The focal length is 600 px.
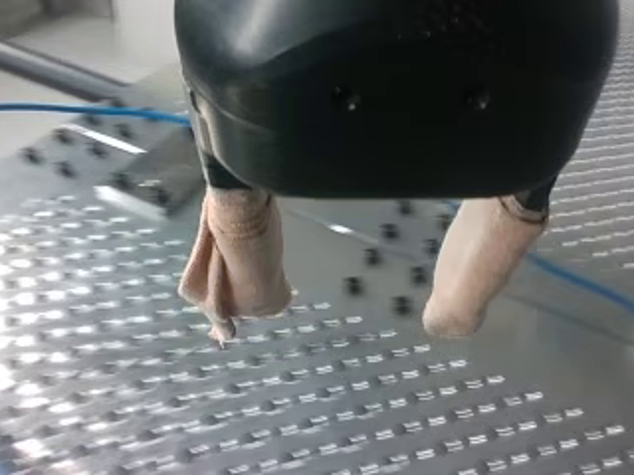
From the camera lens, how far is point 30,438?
262 millimetres

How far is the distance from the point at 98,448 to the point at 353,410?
0.116 metres

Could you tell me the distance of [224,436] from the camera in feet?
0.888

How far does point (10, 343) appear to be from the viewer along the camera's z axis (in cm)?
30.0

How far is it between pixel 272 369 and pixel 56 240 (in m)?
0.157

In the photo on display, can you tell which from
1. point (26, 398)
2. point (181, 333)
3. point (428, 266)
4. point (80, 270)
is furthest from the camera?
point (428, 266)

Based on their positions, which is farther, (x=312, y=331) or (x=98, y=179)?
(x=98, y=179)

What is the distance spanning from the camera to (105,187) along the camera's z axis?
15.60 inches

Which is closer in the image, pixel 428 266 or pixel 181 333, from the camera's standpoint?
pixel 181 333

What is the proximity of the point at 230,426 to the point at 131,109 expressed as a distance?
11.53 inches

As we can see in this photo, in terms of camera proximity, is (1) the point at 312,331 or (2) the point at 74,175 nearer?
(1) the point at 312,331

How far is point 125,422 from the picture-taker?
0.891 ft

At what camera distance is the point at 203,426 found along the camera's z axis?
0.273m

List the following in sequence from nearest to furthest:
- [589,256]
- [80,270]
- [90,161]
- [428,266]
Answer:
[80,270] → [428,266] → [589,256] → [90,161]

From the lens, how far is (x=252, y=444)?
0.269 meters

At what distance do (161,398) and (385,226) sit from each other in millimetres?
181

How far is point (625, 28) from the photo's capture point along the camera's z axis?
29.17 inches

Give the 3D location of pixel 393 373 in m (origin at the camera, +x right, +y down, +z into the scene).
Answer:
(0.039, 0.070, 0.306)

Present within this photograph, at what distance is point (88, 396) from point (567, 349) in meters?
0.249

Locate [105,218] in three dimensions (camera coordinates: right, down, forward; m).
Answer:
(-0.130, -0.012, 0.377)

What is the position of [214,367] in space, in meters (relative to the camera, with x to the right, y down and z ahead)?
(-0.051, 0.065, 0.299)

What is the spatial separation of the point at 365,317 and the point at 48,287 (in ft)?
0.569

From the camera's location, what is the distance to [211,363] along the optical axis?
301 mm
